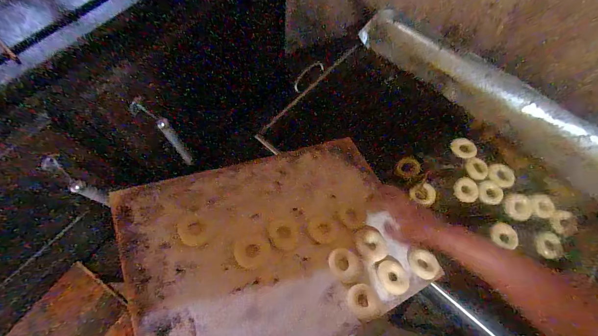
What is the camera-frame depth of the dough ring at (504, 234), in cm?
79.2
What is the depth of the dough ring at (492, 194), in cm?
82.6
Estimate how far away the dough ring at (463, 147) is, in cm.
85.9
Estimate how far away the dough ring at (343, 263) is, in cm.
59.3
